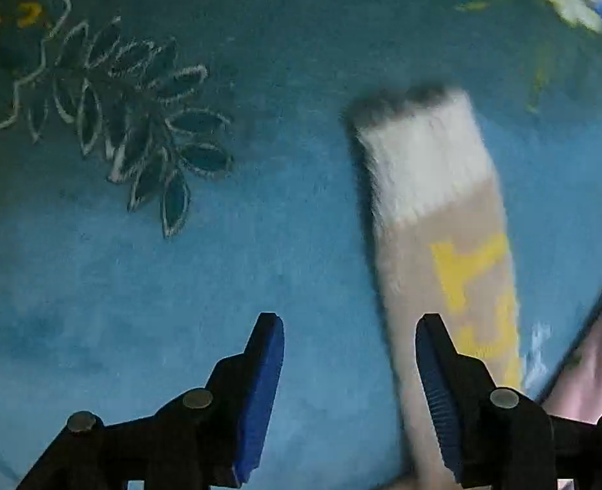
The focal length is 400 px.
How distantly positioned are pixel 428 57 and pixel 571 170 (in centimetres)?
16.2

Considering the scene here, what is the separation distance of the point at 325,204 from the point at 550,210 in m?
0.18

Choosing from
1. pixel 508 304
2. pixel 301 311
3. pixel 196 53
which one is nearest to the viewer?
pixel 196 53

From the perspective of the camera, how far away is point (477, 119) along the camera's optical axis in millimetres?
195

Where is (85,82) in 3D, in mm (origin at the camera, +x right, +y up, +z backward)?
(-83, 59, -125)

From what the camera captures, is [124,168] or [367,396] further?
[367,396]

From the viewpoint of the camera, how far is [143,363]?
0.17 m

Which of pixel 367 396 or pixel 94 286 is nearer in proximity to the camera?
pixel 94 286

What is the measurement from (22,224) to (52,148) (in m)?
0.03

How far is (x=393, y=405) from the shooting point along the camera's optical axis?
0.24m

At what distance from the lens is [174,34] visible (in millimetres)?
132

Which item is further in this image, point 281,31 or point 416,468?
point 416,468

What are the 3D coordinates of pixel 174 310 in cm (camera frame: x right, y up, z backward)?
(-5.6, -2.9, -16.8)

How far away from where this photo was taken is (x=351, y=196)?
0.18m

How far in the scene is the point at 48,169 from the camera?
12.9 centimetres

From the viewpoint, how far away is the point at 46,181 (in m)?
0.13

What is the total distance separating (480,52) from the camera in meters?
0.18

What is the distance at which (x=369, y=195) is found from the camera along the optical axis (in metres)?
0.19

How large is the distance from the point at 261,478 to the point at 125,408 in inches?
4.10

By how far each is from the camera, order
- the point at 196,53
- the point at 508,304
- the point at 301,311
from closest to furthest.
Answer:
the point at 196,53, the point at 301,311, the point at 508,304

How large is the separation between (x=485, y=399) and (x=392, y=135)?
13.2cm

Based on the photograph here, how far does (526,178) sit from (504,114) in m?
0.05

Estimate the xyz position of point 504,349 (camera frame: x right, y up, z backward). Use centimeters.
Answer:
(15.0, -8.1, -26.3)
